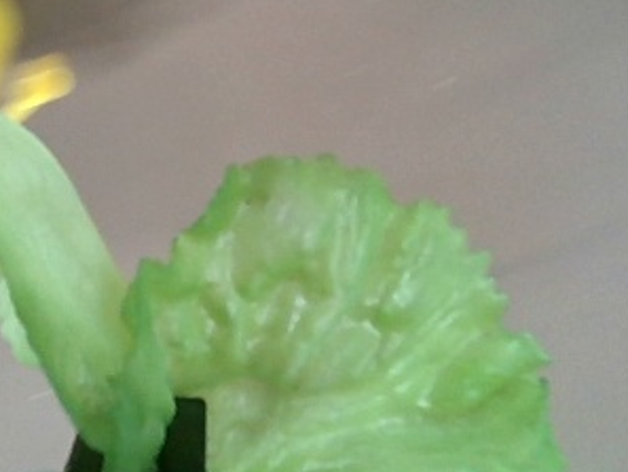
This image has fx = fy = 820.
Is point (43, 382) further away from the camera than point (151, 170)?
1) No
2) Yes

2) Yes

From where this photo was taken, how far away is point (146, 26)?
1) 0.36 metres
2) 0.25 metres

1) 0.36 metres

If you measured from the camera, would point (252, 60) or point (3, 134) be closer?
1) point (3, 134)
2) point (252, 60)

1) point (3, 134)

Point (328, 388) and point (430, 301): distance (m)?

0.03 metres

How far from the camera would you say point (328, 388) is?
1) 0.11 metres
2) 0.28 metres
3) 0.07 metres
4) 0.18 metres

4) 0.18 metres

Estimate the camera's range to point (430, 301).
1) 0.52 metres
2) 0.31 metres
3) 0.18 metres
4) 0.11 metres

3) 0.18 metres

